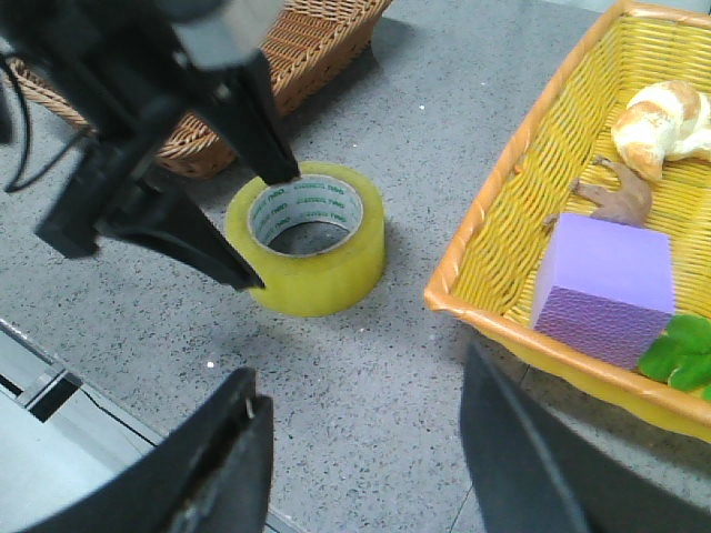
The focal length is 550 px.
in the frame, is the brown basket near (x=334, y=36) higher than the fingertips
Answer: Yes.
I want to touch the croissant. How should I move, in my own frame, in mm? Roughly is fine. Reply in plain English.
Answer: 229 millimeters right, 16 millimeters up and 325 millimeters forward from the fingertips.
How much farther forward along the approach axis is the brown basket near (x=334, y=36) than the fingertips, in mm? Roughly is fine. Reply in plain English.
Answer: 441 millimeters.
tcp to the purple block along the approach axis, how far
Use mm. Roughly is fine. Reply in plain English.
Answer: Roughly 162 millimeters ahead of the tips.
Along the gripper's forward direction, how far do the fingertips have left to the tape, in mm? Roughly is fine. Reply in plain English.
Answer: 227 millimeters forward.
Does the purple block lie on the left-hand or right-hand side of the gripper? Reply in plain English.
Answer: Right for the purple block.
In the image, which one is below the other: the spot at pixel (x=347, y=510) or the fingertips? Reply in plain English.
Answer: The spot at pixel (x=347, y=510) appears below the fingertips in the image.
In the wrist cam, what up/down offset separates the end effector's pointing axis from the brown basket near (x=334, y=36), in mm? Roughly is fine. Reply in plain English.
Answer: I'd say 81 millimeters up.
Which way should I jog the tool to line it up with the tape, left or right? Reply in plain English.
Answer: For the tape, it's left.
